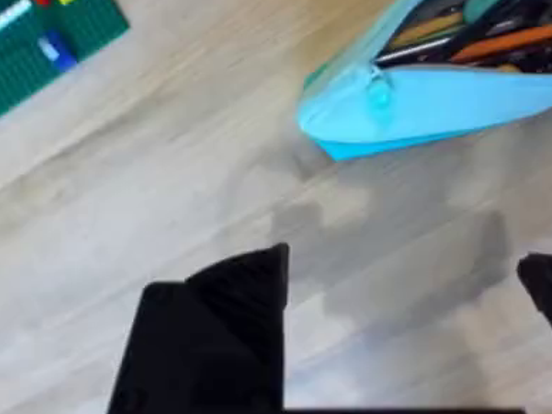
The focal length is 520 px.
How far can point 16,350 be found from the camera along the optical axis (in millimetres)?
480

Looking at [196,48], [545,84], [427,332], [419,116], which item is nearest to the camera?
[545,84]

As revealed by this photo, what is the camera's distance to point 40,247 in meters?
0.479

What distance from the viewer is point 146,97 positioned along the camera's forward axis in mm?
470

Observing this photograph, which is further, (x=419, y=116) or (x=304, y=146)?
(x=304, y=146)

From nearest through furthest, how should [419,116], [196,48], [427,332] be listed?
[419,116] < [427,332] < [196,48]

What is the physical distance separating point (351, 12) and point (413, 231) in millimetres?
196

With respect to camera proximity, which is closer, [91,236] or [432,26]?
[432,26]

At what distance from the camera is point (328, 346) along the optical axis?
0.446m

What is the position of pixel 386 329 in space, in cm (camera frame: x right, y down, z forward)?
(9.6, 10.6, 44.0)

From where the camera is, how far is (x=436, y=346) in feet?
1.427

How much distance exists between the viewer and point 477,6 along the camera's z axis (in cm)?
40.6

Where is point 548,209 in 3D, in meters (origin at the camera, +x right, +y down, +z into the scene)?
(0.227, 0.002, 0.427)

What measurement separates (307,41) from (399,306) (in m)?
0.242

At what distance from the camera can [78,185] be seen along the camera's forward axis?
476 millimetres

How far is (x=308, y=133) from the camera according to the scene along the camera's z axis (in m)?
0.416

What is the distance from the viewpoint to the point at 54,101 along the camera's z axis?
480mm

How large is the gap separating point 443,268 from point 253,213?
6.71 inches

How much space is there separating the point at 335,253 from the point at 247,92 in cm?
16.0

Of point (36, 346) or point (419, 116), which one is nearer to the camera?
point (419, 116)

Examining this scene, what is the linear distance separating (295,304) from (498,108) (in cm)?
22.5

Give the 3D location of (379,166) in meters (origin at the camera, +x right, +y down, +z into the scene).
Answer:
(0.089, -0.034, 0.444)

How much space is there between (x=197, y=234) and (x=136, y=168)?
0.082 metres
